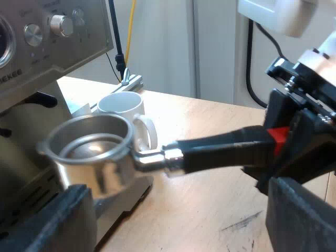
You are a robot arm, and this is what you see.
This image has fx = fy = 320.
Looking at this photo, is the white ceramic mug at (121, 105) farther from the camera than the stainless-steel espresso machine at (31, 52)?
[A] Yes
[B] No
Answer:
[A]
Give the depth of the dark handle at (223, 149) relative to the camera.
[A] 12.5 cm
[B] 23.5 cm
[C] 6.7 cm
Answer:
[B]
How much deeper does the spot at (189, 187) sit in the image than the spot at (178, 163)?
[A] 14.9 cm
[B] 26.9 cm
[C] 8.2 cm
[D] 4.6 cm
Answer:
[B]
